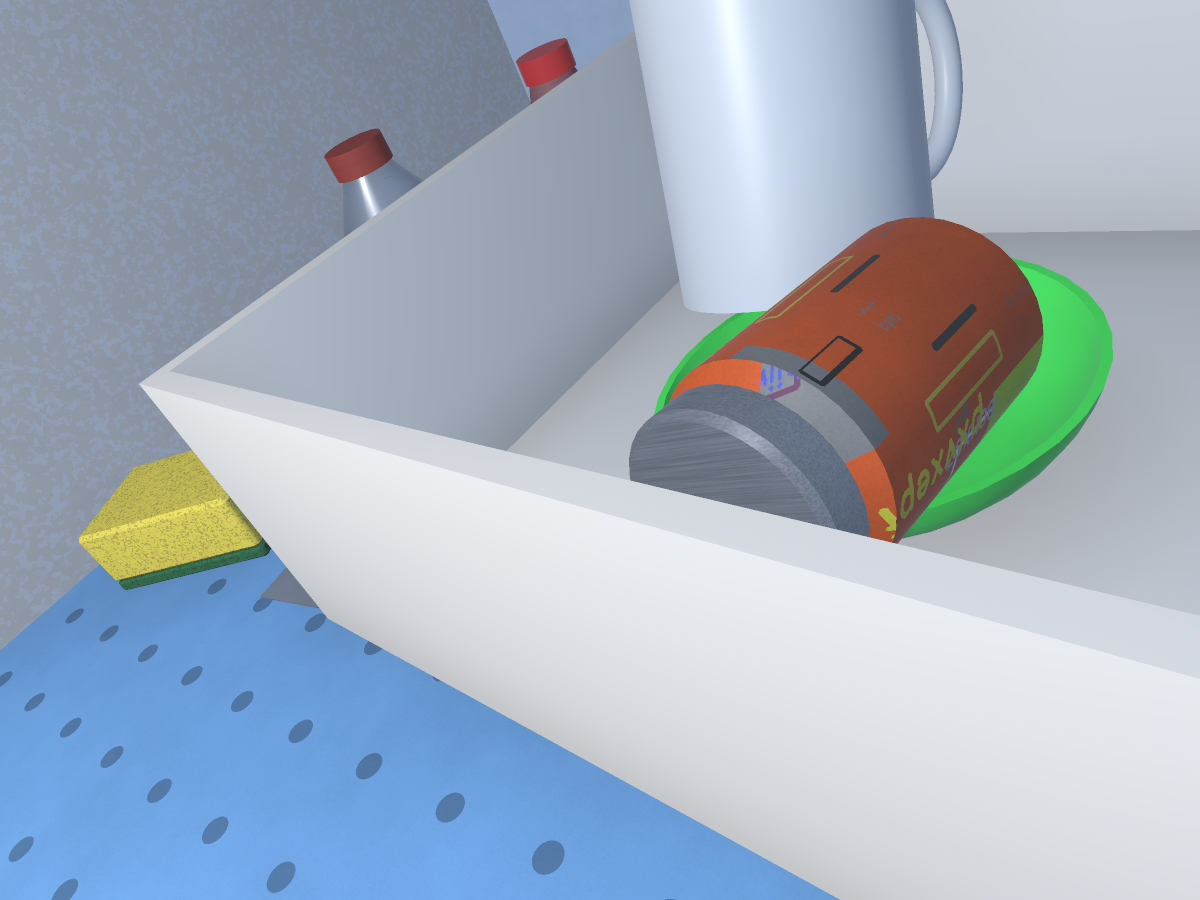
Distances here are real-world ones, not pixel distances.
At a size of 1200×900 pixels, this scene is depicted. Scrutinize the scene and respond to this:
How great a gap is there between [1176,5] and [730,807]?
300mm

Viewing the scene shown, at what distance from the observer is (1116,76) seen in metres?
0.331

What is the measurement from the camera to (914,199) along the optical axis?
292 mm

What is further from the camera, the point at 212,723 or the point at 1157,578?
the point at 212,723

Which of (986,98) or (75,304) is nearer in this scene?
(986,98)

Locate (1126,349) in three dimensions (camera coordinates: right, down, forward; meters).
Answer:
(0.181, -0.035, 0.312)

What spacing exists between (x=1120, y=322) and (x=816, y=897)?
0.231 m

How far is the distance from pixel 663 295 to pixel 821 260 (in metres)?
0.192

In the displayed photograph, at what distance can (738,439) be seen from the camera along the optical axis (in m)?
0.186

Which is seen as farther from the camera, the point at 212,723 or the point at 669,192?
the point at 212,723

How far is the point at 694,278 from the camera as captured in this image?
31.4 cm

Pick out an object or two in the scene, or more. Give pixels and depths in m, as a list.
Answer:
- sponge (170, 525): 0.418 m

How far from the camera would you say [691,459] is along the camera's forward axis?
0.200m

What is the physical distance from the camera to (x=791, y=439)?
185mm

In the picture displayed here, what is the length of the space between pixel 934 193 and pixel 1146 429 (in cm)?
16.8

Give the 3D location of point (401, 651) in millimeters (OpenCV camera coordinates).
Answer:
(-71, 72, 324)

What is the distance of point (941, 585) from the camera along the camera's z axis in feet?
0.383

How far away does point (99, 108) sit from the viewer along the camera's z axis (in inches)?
28.56
